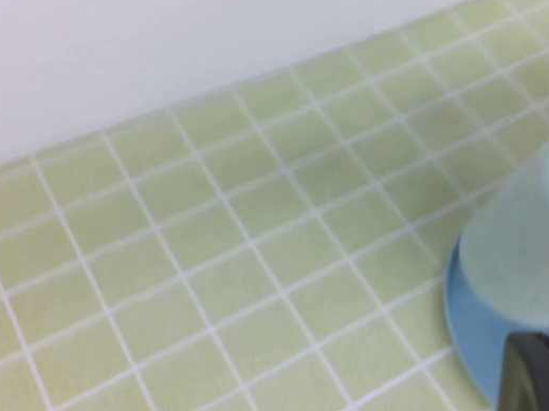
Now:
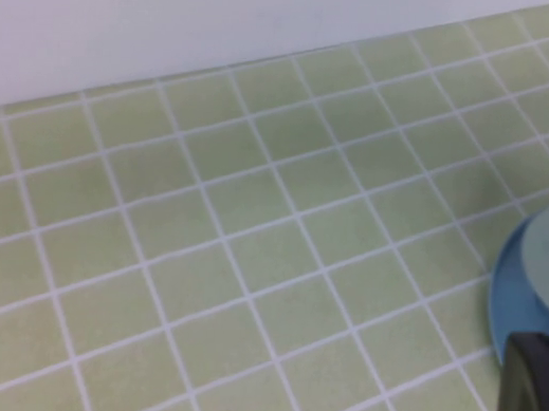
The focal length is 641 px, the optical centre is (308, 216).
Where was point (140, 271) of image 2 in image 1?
[105, 318]
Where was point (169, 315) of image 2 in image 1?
[137, 357]
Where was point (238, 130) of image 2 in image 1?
[189, 167]
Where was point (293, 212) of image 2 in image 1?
[248, 240]
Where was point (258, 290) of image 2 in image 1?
[220, 320]
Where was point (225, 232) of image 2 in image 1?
[184, 269]
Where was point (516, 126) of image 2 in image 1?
[460, 122]
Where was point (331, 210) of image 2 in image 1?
[285, 232]
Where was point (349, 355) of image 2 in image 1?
[314, 372]
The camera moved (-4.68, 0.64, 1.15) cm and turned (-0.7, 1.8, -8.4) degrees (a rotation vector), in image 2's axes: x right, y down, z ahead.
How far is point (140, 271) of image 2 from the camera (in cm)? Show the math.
Same point in image 1: (105, 318)
Lens distortion: small
With the camera's turn undone = (105, 318) rotated by (0.7, -1.8, 8.4) degrees = (71, 279)
Shift in x = 71 − 140 = -69 px
Pixels from centre = 71 − 308 = -237 px
Depth = (focal length × move right − pixels from centre × move ahead) ÷ shift = (641 × (-4.68) − (-237) × 1.15) ÷ (-69) = (-2999.88 − (-272.55)) ÷ (-69) = -2727.33 ÷ (-69) = 39.5 cm
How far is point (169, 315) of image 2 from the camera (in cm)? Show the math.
Same point in image 1: (137, 357)
Lens distortion: small
With the camera's turn undone = (137, 357) rotated by (0.7, -1.8, 8.4) degrees = (97, 322)
Shift in x = 97 − 169 = -72 px
Pixels from centre = 97 − 308 = -211 px
Depth = (focal length × move right − pixels from centre × move ahead) ÷ shift = (641 × (-4.68) − (-211) × 1.15) ÷ (-72) = (-2999.88 − (-242.65)) ÷ (-72) = -2757.23 ÷ (-72) = 38.3 cm
